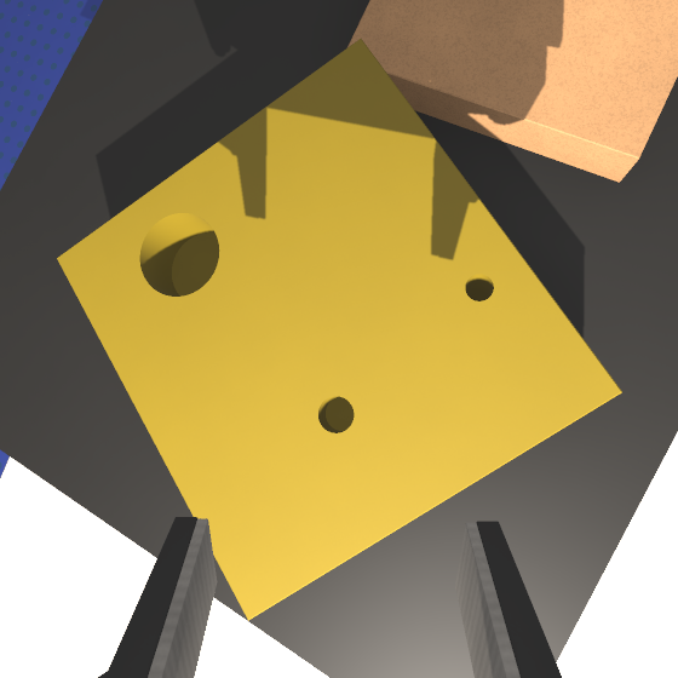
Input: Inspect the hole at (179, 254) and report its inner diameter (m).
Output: 0.038
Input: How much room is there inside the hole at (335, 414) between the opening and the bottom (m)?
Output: 0.014
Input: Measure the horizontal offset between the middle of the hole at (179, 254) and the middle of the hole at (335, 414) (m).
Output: 0.099
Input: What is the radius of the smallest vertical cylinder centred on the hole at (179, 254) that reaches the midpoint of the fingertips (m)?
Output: 0.132
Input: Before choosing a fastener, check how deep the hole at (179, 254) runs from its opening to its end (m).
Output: 0.029
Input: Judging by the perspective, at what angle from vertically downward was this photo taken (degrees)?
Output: 12
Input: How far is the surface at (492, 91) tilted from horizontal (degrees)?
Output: 0
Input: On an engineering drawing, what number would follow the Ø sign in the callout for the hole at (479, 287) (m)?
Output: 0.011
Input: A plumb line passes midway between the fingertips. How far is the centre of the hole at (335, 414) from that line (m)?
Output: 0.034
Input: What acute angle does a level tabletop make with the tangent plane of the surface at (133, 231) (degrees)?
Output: 0
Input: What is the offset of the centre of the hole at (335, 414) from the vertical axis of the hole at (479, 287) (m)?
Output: 0.076
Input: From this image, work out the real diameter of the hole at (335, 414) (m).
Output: 0.015
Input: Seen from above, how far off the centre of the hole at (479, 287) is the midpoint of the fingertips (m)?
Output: 0.089
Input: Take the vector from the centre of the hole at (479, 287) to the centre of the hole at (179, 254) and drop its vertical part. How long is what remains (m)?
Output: 0.129
